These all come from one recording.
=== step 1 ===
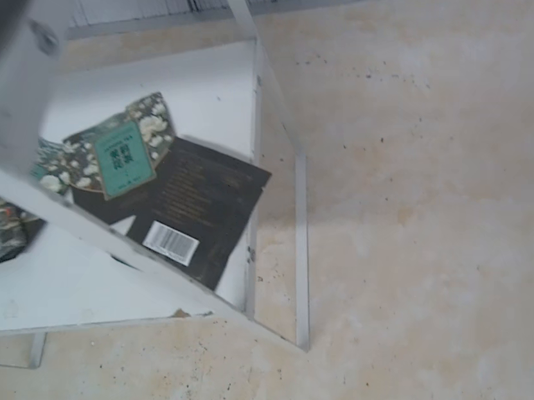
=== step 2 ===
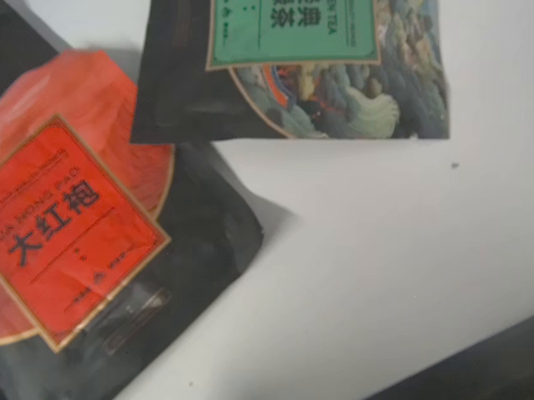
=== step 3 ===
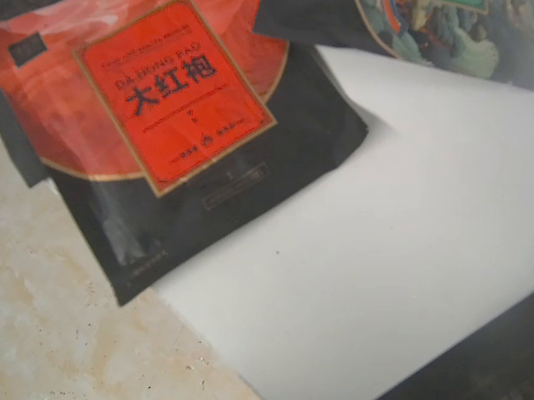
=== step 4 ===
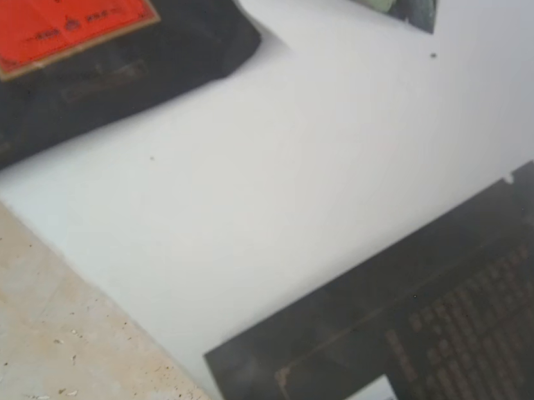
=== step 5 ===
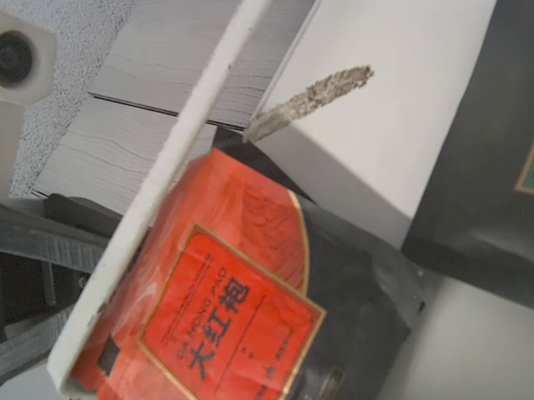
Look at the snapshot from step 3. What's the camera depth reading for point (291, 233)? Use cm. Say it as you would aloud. Twelve centimetres.
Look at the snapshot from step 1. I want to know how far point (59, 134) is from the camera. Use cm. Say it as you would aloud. Thirty-five centimetres.
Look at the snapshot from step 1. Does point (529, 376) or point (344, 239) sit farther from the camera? Point (344, 239).
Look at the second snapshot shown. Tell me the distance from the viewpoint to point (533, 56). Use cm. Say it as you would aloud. Eleven centimetres.
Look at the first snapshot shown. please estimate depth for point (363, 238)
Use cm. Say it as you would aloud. Forty-one centimetres.
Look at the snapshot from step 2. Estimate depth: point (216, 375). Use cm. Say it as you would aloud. Eleven centimetres.
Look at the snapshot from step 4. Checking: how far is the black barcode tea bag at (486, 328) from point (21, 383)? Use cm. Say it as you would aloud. Forty centimetres.
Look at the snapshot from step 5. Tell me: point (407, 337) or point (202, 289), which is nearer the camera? Point (407, 337).
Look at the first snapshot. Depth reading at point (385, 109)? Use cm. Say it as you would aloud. Forty-five centimetres.
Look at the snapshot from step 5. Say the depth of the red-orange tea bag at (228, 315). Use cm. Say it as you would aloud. Eleven centimetres.
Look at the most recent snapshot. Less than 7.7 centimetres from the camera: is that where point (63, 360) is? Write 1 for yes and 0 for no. 0
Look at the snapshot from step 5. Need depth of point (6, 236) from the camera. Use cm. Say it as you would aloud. Sixteen centimetres.
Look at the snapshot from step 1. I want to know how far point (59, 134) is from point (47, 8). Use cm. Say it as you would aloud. Twenty-four centimetres.
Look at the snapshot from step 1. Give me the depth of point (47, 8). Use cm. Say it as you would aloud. Thirteen centimetres.
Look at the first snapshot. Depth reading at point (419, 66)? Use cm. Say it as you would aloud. Forty-six centimetres.
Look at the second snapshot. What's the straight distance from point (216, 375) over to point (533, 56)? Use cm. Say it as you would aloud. Twelve centimetres.
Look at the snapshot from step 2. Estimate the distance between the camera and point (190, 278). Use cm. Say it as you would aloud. Twelve centimetres.
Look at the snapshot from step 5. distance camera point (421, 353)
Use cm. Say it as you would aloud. Nine centimetres.
